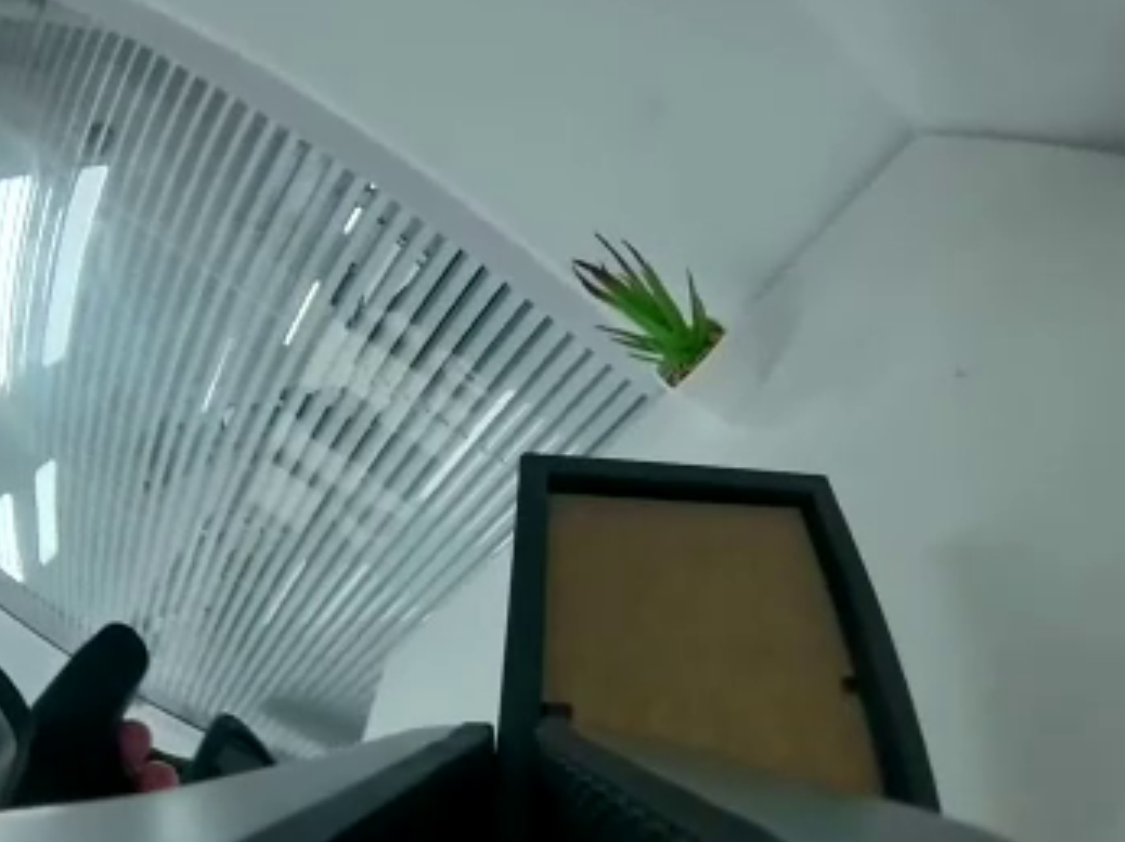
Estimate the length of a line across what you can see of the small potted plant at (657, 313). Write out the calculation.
Real size ≈ 9.2 cm
Edges: (598, 261), (708, 358)
Apparent size = sqrt((708 - 598)^2 + (358 - 261)^2) = 147 px
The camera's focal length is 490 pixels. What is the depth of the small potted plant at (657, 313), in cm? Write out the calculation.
Depth = focal length * real size / apparent size = 490 * 9.2 / 147 = 30.7 cm
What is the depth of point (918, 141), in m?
0.272
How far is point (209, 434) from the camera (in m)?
0.487
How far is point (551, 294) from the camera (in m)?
0.380
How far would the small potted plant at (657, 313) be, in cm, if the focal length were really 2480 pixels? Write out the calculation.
Depth = focal length * real size / apparent size = 2480 * 9.2 / 147 = 155.2 cm
